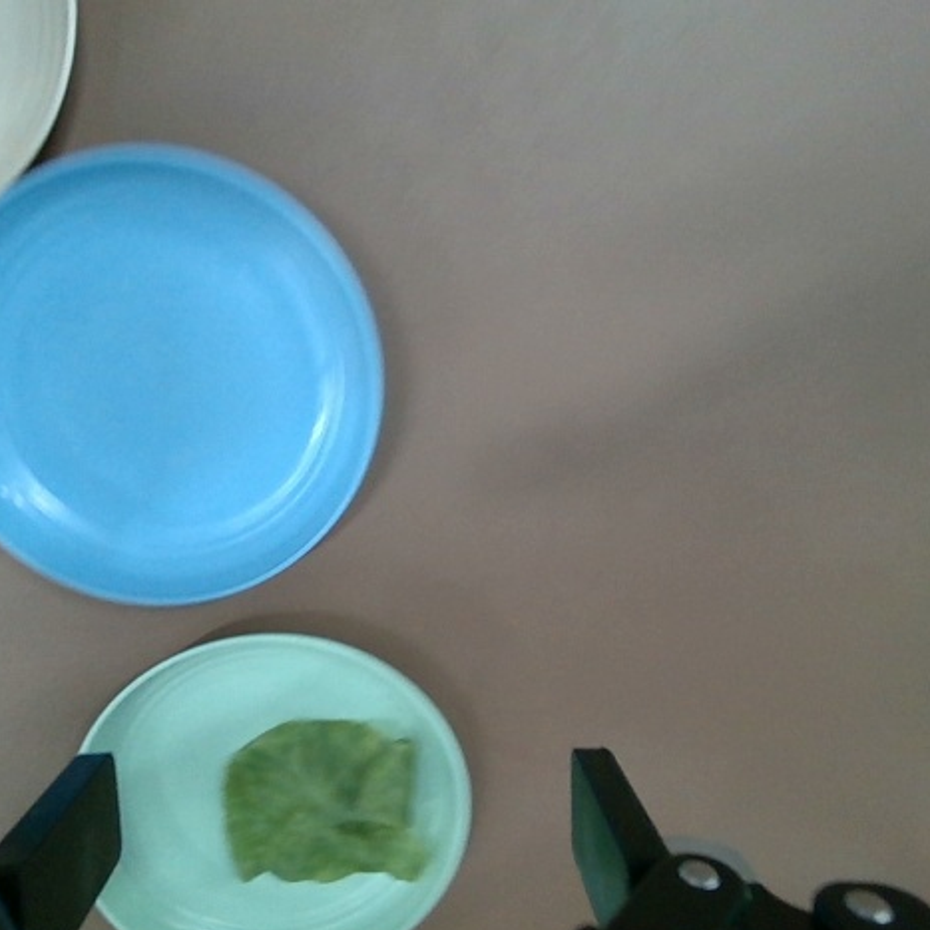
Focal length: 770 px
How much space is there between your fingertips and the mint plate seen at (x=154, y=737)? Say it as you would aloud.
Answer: twenty-six centimetres
